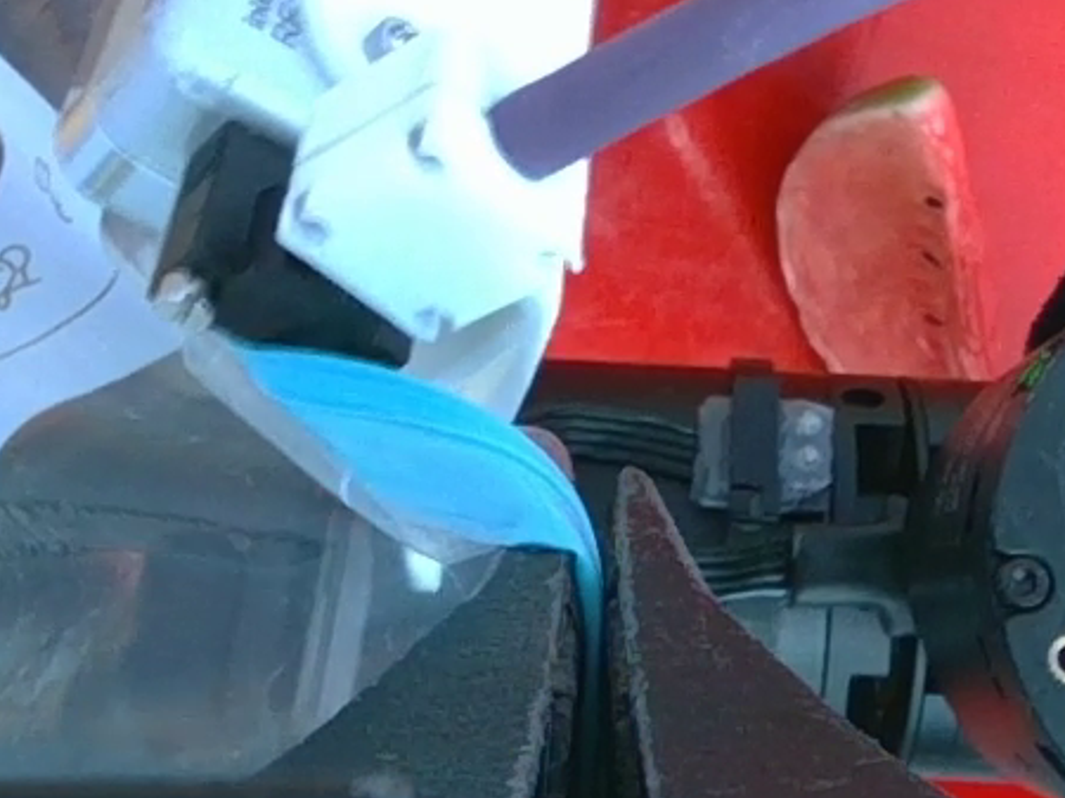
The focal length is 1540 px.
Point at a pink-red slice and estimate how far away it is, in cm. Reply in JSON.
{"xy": [865, 221], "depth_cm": 40.1}
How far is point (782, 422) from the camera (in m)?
0.207
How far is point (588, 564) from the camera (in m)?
0.118
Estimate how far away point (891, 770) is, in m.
0.077
